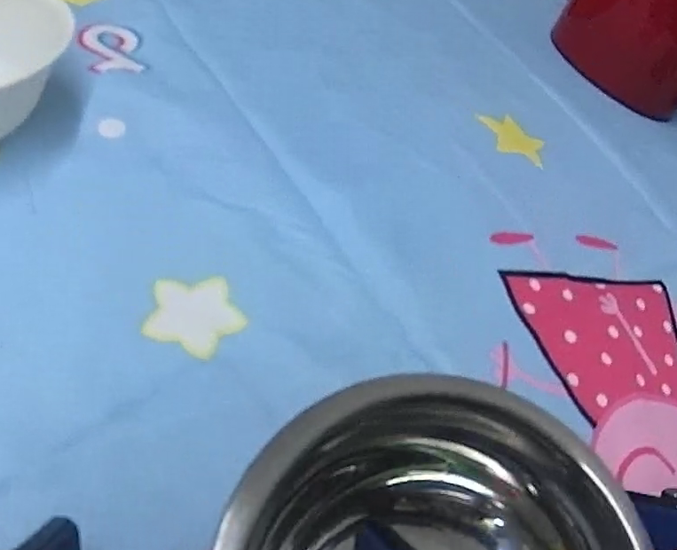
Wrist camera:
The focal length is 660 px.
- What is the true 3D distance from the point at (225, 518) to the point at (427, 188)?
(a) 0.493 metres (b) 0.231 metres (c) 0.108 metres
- b
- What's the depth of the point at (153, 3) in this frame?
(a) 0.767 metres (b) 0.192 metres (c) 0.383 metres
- c
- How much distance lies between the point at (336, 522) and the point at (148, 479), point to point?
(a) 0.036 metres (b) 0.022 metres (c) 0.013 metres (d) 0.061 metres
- d
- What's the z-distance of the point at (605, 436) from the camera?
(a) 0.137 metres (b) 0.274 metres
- b
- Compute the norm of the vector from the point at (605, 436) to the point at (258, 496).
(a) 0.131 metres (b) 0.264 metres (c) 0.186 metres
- c
